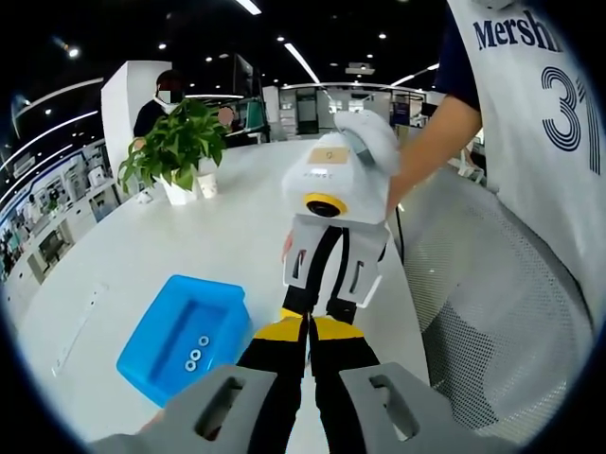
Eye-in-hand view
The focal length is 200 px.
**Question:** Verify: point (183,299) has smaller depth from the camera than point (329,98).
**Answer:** yes

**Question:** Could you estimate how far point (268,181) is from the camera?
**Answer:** approx. 693 millimetres

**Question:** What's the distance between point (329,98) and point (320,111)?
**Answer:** approx. 487 millimetres

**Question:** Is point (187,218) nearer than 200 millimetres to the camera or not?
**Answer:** no

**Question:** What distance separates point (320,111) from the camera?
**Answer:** approx. 5174 millimetres

